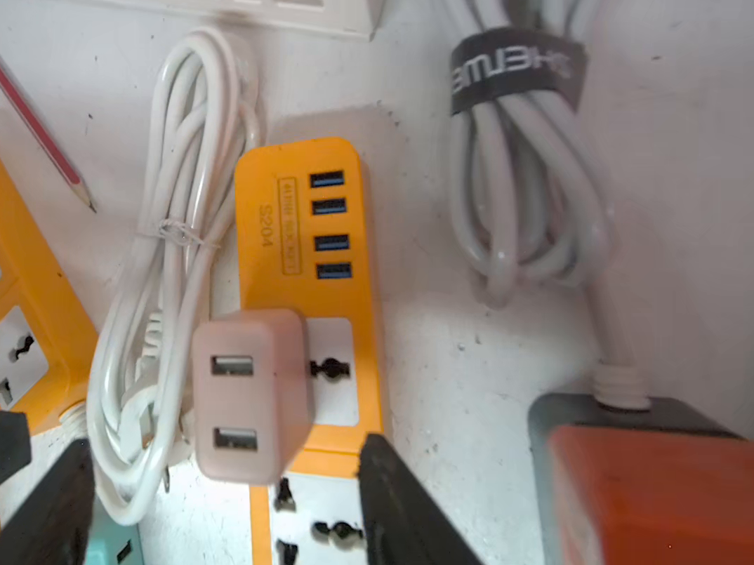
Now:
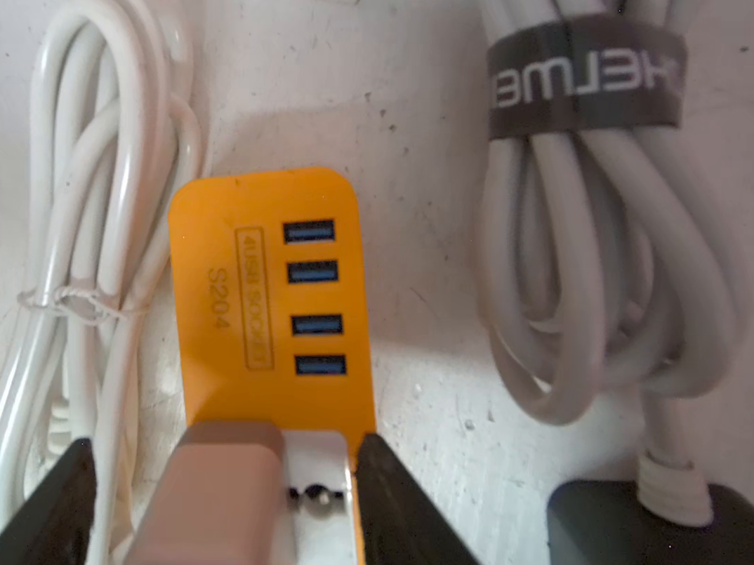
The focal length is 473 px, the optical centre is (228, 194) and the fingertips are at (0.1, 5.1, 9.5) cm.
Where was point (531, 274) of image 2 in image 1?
[472, 198]
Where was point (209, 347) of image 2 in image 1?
[258, 260]
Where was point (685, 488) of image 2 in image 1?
[623, 379]
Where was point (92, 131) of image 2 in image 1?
[189, 120]
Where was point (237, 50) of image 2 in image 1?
[287, 75]
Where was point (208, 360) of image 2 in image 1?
[257, 269]
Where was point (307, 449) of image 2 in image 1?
[324, 332]
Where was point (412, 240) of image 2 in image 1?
[413, 203]
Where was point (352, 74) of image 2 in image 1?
[367, 88]
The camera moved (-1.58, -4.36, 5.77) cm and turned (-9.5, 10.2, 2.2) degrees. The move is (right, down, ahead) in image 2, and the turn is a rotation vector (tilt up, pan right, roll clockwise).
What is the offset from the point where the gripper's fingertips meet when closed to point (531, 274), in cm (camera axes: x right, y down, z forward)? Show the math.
Match in image 1: (472, 198)
Lens distortion: small
Corrected for the turn = (472, 198) rotated by (9.5, -10.2, -2.2) degrees = (374, 114)
Disparity in y = 114 − 274 = -160 px
Pixels from centre = 114 − 194 = -80 px
Depth = (focal length × move down − pixels from centre × move ahead) ÷ disparity = (473 × (-4.36) − (-80) × 5.77) ÷ (-160) = (-2062.28 − (-461.6)) ÷ (-160) = -1600.68 ÷ (-160) = 10.0 cm
Right of the camera = (x − centre x) × depth ÷ focal length = (531 − 228) × 10.0 ÷ 473 = 6.4 cm
Down from the camera = (y − centre y) × depth ÷ focal length = (274 − 194) × 10.0 ÷ 473 = 1.7 cm
Offset = (right, down, depth) − fingertips = (6.4, 1.7, 10.0) − (0.1, 5.1, 9.5) = (6.3, -3.4, 0.5) cm
Between the fingers? no
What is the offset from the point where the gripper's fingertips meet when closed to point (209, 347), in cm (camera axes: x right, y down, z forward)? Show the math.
Match in image 1: (258, 260)
Lens distortion: small
Corrected for the turn = (258, 260) rotated by (9.5, -10.2, -2.2) degrees = (174, 182)
Disparity in y = 182 − 347 = -165 px
Pixels from centre = 182 − 194 = -12 px
Depth = (focal length × move down − pixels from centre × move ahead) ÷ disparity = (473 × (-4.36) − (-12) × 5.77) ÷ (-165) = (-2062.28 − (-69.24)) ÷ (-165) = -1993.04 ÷ (-165) = 12.1 cm
Right of the camera ≈ -0.5 cm
Down from the camera ≈ 3.6 cm
Offset = (right, down, depth) − fingertips = (-0.5, 3.6, 12.1) − (0.1, 5.1, 9.5) = (-0.6, -1.5, 2.6) cm
Between the fingers? no
